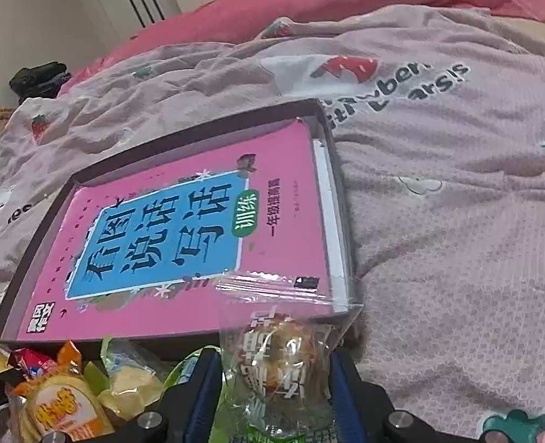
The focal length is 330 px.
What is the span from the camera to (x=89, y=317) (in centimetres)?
21.8

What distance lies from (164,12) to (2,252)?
315.3cm

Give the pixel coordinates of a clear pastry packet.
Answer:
(281, 353)

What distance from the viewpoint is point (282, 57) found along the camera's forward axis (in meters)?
0.383

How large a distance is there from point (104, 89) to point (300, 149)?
1.601 feet

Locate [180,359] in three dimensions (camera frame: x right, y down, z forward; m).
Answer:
(-0.048, 0.070, 0.155)

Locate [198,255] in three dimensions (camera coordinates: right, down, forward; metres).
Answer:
(-0.053, 0.023, 0.229)

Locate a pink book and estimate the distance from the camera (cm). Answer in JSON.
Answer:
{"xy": [173, 241], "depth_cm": 24.7}

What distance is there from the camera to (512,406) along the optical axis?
9.7 centimetres

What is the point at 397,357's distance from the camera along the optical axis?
139 mm

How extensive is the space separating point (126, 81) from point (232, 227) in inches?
19.00

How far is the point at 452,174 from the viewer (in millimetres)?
210

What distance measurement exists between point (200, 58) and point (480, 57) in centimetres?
46.3

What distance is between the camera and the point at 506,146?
0.208m

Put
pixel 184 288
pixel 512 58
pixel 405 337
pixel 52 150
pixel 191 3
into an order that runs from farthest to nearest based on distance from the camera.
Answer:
1. pixel 191 3
2. pixel 52 150
3. pixel 512 58
4. pixel 184 288
5. pixel 405 337

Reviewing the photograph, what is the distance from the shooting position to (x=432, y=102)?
10.51 inches

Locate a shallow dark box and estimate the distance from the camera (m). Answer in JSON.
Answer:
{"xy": [337, 177], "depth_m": 0.218}

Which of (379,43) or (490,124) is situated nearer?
(490,124)

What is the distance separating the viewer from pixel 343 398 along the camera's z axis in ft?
0.273

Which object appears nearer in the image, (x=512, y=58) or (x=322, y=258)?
(x=322, y=258)
